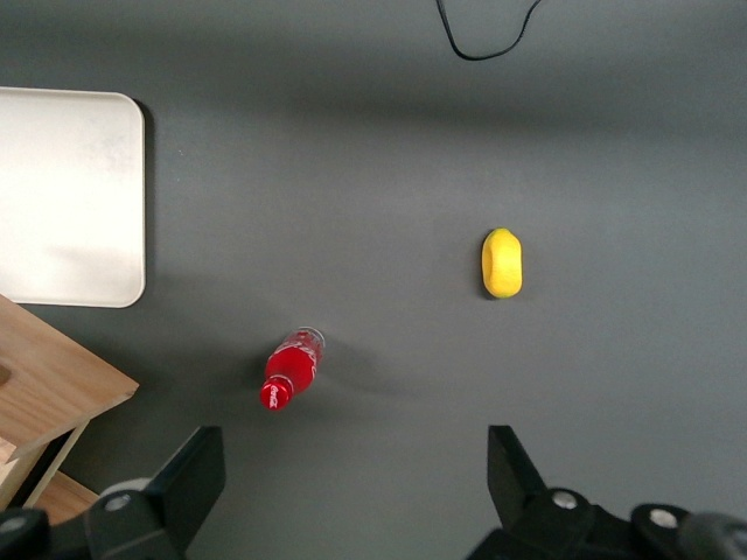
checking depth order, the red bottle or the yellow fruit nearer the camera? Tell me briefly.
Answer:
the red bottle
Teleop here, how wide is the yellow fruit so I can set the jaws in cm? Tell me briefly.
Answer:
Just about 4.6 cm.
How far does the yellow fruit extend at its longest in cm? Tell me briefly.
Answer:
I'd put the yellow fruit at 8.6 cm.
